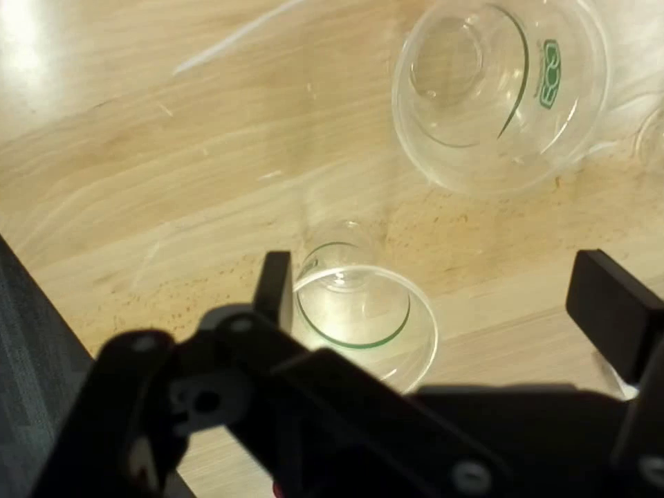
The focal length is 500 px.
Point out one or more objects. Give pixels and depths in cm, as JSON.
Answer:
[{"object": "radish-side tumbler", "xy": [361, 315], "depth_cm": 38.6}, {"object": "rail-side tumbler", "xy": [499, 97], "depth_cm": 32.0}]

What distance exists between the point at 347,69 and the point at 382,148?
0.055m

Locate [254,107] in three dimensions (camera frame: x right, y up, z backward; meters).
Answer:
(-0.049, 0.090, -0.321)

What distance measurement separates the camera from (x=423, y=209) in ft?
1.164

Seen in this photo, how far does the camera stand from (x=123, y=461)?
78 millimetres

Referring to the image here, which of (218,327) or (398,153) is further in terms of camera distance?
(398,153)

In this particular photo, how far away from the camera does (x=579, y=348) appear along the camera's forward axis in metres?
0.412

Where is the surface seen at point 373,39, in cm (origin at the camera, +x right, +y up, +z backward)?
(2.5, 12.7, -30.3)

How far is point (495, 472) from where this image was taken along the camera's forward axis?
6.9 centimetres

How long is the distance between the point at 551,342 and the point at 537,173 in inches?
5.86

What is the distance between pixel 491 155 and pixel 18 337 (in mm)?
1605

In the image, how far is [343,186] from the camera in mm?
346

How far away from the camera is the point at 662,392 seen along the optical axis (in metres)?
0.083

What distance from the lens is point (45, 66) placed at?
310mm

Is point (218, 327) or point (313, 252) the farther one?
point (313, 252)

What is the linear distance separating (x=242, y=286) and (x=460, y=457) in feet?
1.055

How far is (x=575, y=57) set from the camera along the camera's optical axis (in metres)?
0.309
